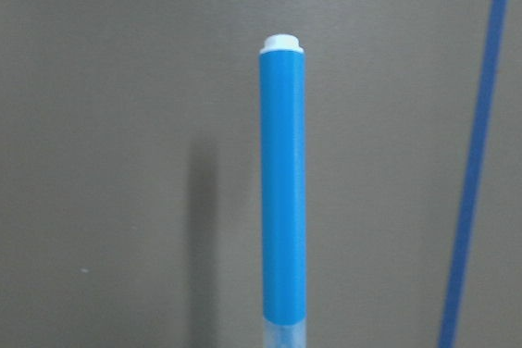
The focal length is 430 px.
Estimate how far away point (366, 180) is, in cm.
23.9
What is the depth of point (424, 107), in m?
0.24
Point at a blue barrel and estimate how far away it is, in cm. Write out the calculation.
Position in the image: (284, 194)
Endpoints: (262, 202), (305, 201)
Size in the image = √((305 − 262)² + (202 − 201)²) = 43 px
True size ≈ 1.4 cm
Distance from the camera = focal length × true size ÷ size in the image = 430 × 1.4 ÷ 43 = 14.0 cm
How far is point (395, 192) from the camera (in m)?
0.24
